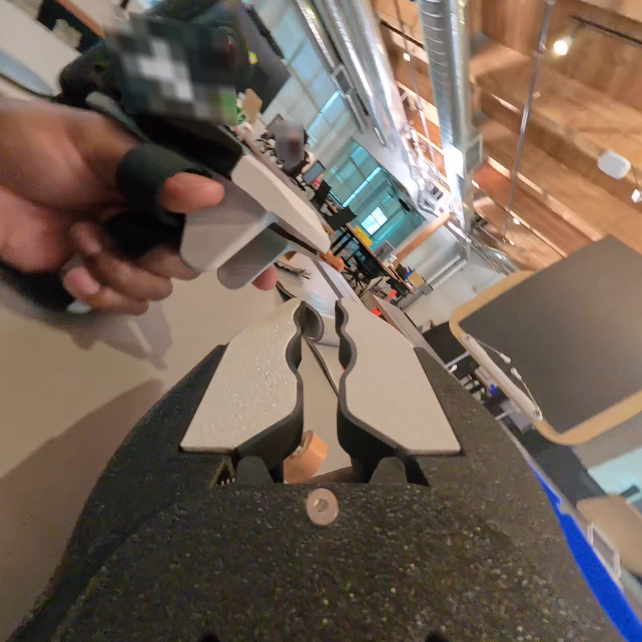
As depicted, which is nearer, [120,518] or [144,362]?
[120,518]

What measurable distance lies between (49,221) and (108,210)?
2.7 cm

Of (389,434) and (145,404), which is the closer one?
(389,434)

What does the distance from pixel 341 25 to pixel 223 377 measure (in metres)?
6.645

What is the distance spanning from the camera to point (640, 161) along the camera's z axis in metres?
2.491

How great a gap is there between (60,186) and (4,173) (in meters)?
0.020

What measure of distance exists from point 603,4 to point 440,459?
11.151 ft

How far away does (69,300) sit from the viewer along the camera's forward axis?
6.41 inches

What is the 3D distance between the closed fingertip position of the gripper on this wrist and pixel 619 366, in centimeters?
69.6

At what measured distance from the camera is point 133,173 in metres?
0.115

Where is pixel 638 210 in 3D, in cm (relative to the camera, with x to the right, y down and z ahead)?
(391.3, -136.3, 332.3)

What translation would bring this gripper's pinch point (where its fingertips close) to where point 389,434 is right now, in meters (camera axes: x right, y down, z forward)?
(0.017, 0.038, -0.077)

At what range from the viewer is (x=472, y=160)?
4.103m

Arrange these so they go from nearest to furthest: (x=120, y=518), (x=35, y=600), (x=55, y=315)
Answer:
(x=120, y=518) → (x=35, y=600) → (x=55, y=315)

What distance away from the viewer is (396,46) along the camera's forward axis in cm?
463.8

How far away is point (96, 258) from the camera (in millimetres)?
136

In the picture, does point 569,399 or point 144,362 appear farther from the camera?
point 569,399

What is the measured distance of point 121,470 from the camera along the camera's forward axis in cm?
5.8

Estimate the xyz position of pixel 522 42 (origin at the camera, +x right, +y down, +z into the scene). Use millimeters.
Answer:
(2206, -3039, 2944)

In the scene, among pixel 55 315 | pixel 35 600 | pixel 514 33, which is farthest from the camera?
pixel 514 33

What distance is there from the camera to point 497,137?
13.748ft

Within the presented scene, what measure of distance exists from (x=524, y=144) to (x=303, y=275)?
527.2 cm

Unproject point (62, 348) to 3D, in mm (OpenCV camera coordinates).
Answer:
(-144, 15, 149)

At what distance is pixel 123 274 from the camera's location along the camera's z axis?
0.143m

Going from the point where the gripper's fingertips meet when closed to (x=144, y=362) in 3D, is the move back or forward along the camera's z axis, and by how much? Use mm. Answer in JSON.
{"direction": "forward", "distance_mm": 36}

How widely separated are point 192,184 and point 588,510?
7.310 feet

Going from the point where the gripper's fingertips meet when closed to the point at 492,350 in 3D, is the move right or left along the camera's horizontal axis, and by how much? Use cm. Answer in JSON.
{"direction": "right", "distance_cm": 38.4}
